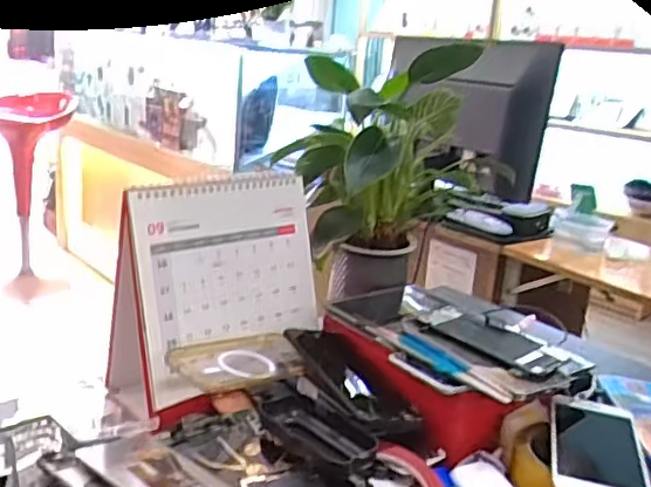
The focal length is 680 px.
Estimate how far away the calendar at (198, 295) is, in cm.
69.1
